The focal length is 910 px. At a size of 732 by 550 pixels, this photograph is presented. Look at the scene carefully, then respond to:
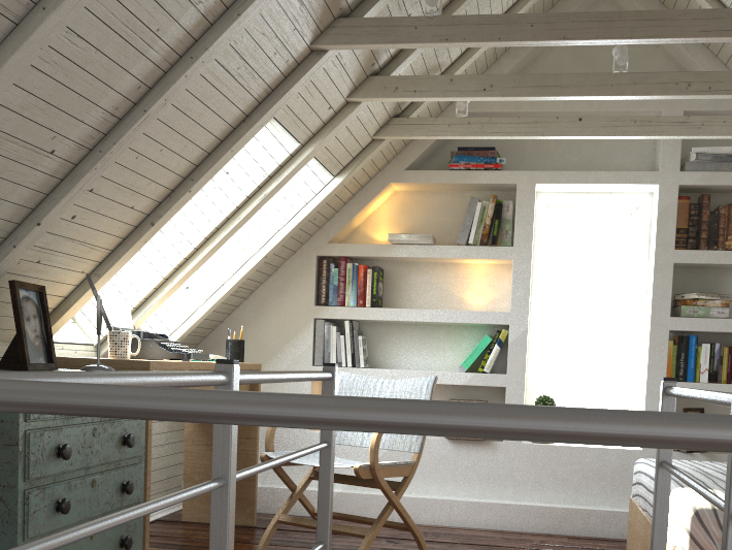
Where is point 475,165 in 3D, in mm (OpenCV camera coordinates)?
(562, -547, 4803)

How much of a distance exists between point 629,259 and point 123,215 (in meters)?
2.84

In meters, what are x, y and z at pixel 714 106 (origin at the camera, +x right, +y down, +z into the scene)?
(1.70, -0.80, 4.63)

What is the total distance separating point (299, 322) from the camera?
489 centimetres

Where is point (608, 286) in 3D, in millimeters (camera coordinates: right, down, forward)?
(1317, 66, 4976)

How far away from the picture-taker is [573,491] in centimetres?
454

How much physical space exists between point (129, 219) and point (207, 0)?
3.03 feet

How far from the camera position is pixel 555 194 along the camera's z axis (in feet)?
16.1

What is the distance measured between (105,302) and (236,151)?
3.39 ft

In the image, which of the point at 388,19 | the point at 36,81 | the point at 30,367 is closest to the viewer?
the point at 36,81

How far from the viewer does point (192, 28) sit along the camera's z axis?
2610 mm

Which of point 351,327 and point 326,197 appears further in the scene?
point 351,327

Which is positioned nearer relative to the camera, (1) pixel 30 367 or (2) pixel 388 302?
(1) pixel 30 367

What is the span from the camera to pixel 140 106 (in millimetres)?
2683

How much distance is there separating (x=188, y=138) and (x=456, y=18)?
0.95 meters

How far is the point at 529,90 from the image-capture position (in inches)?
144

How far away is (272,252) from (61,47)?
2.29m

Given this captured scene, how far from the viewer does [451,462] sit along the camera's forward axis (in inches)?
184

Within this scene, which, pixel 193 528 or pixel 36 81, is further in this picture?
pixel 193 528

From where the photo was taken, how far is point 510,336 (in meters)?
4.68

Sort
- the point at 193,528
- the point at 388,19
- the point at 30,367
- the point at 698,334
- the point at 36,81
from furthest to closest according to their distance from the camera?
1. the point at 698,334
2. the point at 193,528
3. the point at 388,19
4. the point at 30,367
5. the point at 36,81

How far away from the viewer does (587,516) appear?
14.6ft

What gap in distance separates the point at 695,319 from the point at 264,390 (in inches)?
88.8
